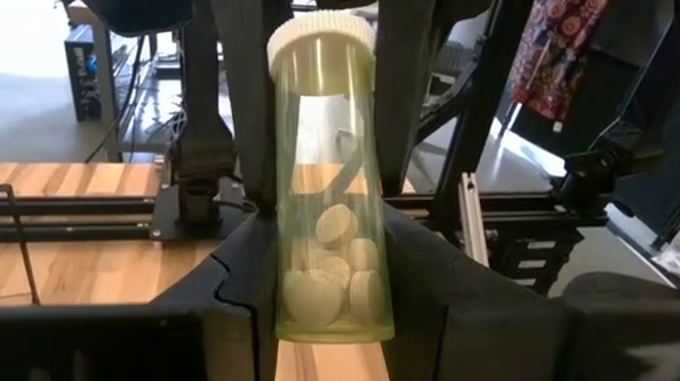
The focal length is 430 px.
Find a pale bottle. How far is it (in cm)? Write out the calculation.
Location: (330, 180)
Edge pixels: (327, 12), (335, 342)
Size in pixels = √((335 - 327)² + (342 - 12)²) = 330 px
Real size ≈ 6.5 cm
Distance = focal length · real size / size in pixels = 430 · 6.5 / 330 = 8.5 cm
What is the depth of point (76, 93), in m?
2.461
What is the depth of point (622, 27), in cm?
212.1
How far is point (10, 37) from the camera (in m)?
3.767
